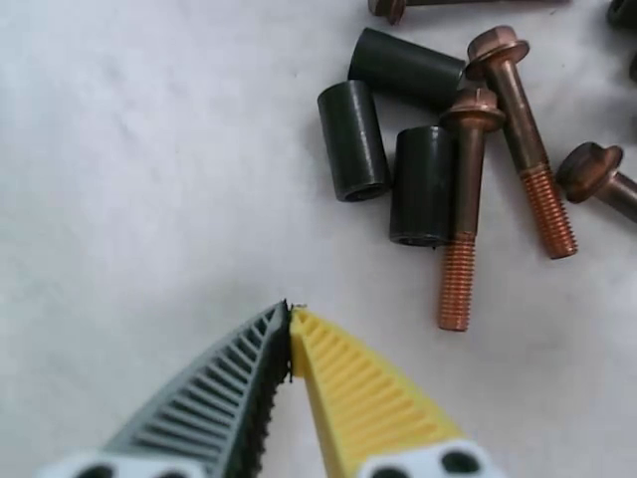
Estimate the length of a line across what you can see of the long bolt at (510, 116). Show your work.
Physical size ≈ 7.0 cm
Opposite edges: (490, 30), (538, 231)
Size in pixels = √((538 - 490)² + (231 - 30)²) = 207 px
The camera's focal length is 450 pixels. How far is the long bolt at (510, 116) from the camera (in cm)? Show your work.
Depth = focal length × physical size / size in pixels = 450 × 7.0 / 207 = 15.2 cm
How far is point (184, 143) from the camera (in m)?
0.171
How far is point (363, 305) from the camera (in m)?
0.153
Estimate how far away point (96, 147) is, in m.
0.175
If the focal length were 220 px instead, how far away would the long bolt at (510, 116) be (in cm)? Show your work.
Depth = focal length × physical size / size in pixels = 220 × 7.0 / 207 = 7.4 cm
